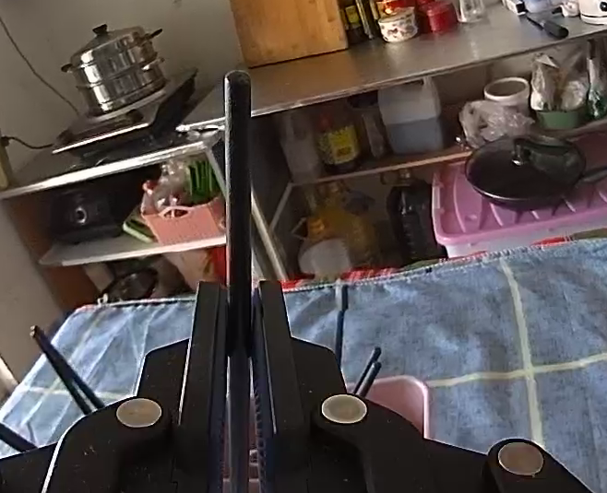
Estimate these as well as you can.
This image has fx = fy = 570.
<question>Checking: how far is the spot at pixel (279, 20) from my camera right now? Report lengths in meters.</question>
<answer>roughly 1.5 meters</answer>
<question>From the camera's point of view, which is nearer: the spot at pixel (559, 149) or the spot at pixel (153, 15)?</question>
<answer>the spot at pixel (559, 149)</answer>
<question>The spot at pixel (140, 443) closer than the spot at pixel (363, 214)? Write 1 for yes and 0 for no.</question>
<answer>1</answer>
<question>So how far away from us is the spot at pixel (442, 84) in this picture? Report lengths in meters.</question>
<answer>roughly 1.5 meters</answer>
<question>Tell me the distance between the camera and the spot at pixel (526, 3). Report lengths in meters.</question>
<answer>roughly 1.2 meters</answer>
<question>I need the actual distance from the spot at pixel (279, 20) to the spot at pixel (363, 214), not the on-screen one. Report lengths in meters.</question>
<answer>roughly 0.6 meters</answer>
